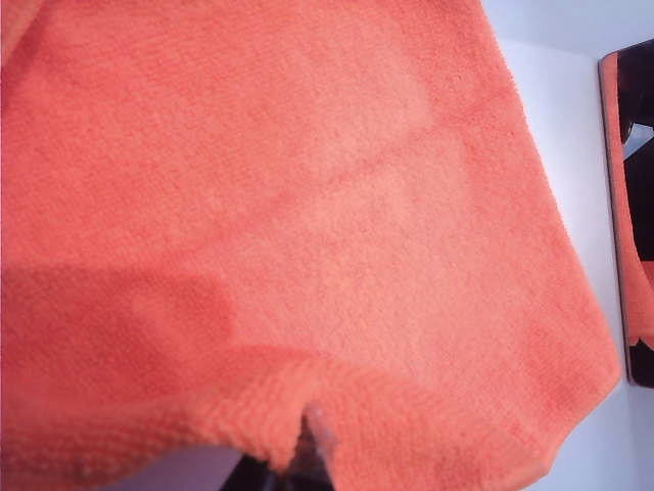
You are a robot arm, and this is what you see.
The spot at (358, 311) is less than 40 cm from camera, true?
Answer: yep
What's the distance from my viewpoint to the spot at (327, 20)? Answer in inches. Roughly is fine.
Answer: around 8 in
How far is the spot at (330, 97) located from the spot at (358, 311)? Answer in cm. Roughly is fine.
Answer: around 9 cm
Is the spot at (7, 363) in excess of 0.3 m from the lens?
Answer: nope
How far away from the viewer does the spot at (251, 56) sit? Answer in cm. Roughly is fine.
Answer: around 17 cm
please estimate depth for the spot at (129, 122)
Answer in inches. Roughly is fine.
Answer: around 6 in
